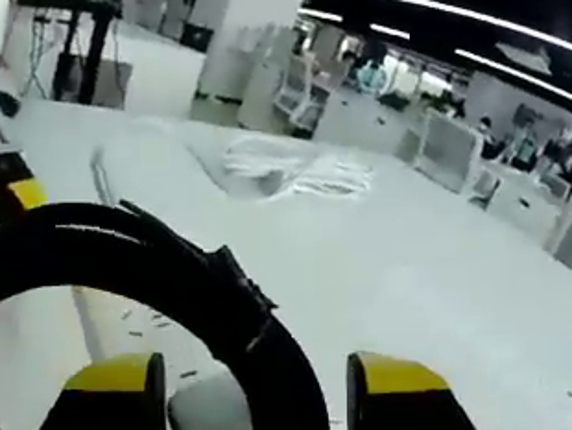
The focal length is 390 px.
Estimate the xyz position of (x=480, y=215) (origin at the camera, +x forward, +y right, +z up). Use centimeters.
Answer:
(81.9, 44.5, -0.6)

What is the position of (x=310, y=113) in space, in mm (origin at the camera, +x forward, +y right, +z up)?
(3192, 213, 844)

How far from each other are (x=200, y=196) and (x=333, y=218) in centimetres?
16.7

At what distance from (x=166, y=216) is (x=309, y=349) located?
6.94 inches

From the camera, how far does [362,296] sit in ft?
1.098

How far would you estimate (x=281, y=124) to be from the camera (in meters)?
3.553

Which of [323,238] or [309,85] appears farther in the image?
[309,85]

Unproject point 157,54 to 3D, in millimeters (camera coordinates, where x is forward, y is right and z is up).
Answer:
(1845, -664, 836)

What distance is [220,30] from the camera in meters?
4.131

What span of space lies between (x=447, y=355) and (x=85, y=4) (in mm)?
748

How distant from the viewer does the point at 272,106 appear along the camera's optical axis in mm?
3623

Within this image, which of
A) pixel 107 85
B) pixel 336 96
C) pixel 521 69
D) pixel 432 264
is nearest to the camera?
pixel 432 264

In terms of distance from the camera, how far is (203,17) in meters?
4.330

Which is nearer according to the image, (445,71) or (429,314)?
(429,314)

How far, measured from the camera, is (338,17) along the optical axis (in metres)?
4.992

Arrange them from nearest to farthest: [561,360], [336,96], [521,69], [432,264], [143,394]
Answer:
[143,394], [561,360], [432,264], [336,96], [521,69]

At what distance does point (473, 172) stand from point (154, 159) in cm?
208.7

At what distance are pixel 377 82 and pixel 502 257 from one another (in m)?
3.966

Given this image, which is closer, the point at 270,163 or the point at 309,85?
the point at 270,163

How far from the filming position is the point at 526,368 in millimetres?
304

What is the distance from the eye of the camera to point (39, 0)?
52.6 cm

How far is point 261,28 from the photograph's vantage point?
429.3cm

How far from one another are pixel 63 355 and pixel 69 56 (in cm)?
190.7
